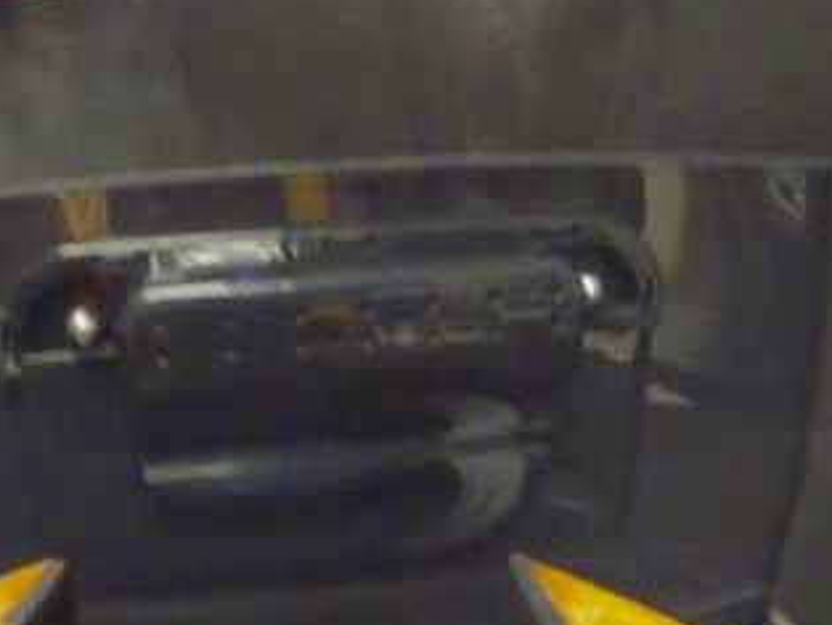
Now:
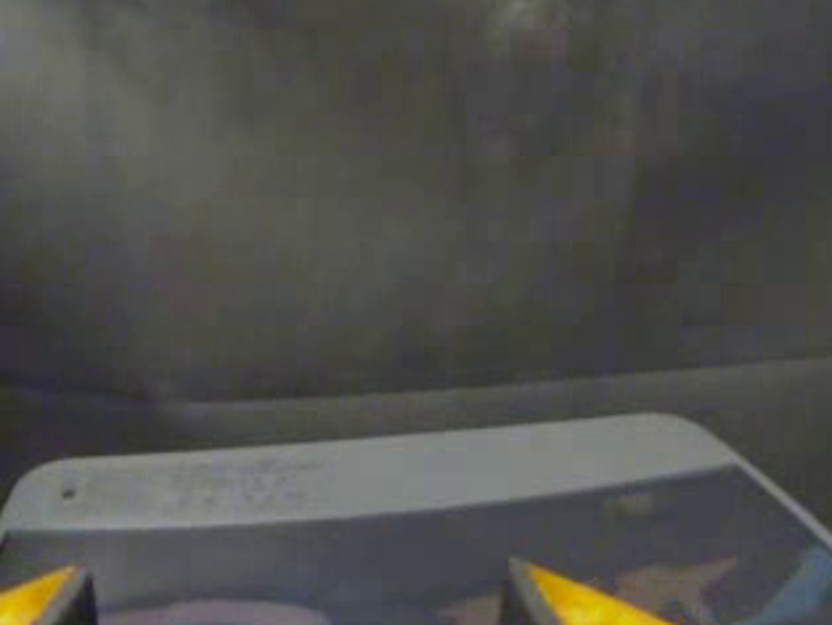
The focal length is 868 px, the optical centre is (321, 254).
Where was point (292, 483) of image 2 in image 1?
hidden
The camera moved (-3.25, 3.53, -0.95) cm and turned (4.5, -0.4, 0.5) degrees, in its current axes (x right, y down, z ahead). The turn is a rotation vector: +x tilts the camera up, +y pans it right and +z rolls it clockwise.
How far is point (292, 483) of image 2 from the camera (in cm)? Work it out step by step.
Match in image 1: hidden, so can't triangulate
Depth by eye ≈ 39.6 cm
